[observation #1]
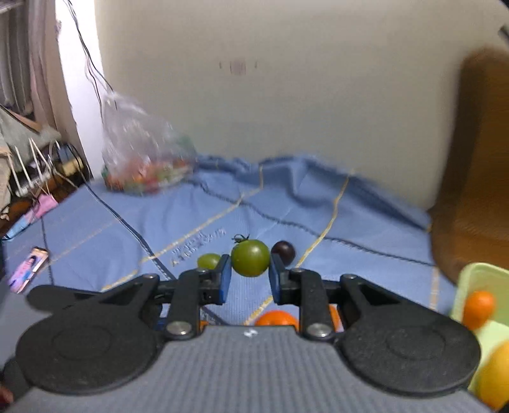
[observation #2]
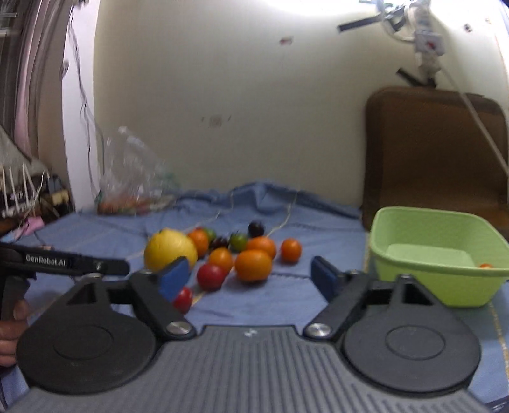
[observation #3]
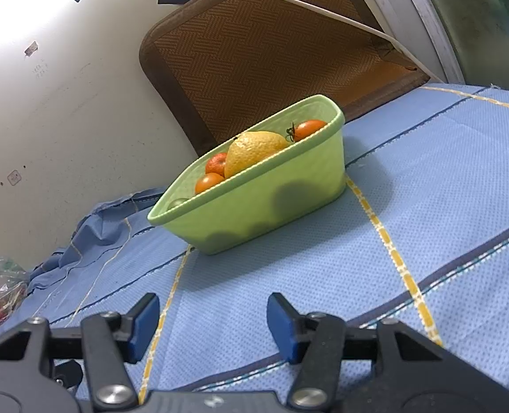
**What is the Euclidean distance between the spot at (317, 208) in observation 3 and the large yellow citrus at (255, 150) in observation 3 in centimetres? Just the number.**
7.1

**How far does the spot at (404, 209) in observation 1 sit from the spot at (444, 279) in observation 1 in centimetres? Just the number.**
13.6

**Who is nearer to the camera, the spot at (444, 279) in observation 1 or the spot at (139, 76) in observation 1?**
spot at (444, 279) in observation 1

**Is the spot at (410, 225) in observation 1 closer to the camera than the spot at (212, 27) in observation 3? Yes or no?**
Yes.

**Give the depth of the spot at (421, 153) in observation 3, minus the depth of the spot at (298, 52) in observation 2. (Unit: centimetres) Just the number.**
-21.5

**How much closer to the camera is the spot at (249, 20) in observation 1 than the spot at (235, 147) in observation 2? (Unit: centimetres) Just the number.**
25.8

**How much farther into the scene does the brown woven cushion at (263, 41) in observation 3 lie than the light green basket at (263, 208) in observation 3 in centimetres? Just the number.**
24.0

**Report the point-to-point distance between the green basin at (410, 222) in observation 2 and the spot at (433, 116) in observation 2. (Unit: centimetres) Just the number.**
24.3

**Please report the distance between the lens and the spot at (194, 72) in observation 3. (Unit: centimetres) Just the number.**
48.7

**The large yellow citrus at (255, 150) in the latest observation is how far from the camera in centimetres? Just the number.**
27.1

